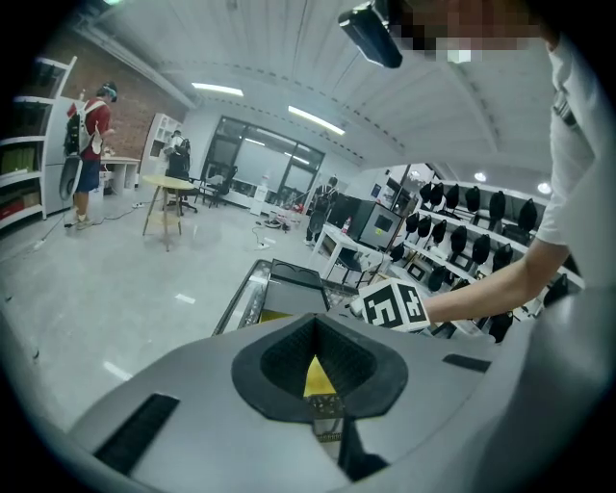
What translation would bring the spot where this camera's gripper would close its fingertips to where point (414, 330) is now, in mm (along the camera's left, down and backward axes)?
(-111, 46, -23)

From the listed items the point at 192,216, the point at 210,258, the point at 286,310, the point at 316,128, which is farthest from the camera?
the point at 316,128

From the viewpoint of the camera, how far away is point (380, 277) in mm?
1164

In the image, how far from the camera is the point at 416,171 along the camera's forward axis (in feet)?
16.318

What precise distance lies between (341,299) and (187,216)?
9.609 feet

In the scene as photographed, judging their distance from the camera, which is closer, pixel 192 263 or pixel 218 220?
pixel 192 263

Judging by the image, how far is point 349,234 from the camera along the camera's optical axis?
1681 millimetres

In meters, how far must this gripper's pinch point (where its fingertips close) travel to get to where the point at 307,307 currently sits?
0.331

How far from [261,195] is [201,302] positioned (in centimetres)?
339.7

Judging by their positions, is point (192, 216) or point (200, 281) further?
point (192, 216)

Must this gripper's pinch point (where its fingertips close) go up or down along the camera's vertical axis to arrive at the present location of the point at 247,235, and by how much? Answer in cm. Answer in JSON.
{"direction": "up", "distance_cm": 22.6}

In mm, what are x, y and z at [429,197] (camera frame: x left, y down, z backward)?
(-1379, -548, -1373)

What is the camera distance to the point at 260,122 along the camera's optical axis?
343.0 cm

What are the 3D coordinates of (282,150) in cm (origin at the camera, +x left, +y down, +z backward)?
(86.7, -286.6, -392.4)

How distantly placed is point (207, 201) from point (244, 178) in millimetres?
1336

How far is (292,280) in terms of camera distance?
497 mm

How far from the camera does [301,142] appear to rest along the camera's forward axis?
385.4cm

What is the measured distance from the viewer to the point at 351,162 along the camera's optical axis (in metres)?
4.310

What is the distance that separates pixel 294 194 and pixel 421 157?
3549 millimetres

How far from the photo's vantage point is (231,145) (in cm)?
357.1

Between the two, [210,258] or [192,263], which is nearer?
[192,263]

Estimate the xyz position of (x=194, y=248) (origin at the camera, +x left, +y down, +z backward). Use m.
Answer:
(1.425, 0.049, -1.509)

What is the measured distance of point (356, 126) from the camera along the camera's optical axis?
2.535m

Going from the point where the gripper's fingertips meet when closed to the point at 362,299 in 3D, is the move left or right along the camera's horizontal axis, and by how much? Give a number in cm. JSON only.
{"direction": "right", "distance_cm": 6.8}

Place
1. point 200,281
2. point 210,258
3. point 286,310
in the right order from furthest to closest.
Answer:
point 210,258
point 200,281
point 286,310

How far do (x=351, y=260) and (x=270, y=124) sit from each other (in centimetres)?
444.6

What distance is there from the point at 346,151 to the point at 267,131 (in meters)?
2.515
